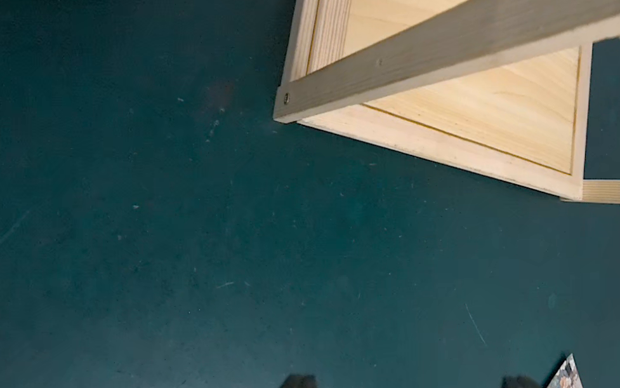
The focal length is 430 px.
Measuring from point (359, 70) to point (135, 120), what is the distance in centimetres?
12.2

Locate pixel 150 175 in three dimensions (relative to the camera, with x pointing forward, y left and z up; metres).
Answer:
(0.239, 0.076, 0.010)

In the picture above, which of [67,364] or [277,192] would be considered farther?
[277,192]

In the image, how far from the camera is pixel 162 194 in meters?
0.24

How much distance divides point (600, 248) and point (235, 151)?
390mm

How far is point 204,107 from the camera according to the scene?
248mm

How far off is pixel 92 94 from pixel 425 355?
25.6 centimetres

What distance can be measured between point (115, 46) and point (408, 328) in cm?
23.9

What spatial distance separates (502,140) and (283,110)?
179mm

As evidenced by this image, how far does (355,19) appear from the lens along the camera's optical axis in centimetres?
25.8

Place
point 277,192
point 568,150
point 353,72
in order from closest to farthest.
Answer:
1. point 353,72
2. point 277,192
3. point 568,150

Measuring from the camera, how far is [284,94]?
0.824ft

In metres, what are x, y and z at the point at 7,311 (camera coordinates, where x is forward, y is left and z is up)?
(0.220, 0.123, -0.045)

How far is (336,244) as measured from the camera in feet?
0.92

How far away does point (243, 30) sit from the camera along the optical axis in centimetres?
25.5

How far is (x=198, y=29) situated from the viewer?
24.6 cm

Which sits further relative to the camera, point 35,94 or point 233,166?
point 233,166

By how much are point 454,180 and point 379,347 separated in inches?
5.05

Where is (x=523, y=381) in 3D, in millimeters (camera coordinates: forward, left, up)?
(86, -45, -38)

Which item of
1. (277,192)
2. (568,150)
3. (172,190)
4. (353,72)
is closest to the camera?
(353,72)

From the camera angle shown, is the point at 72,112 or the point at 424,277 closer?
the point at 72,112

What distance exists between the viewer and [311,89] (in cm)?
21.6

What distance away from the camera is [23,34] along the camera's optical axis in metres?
0.22
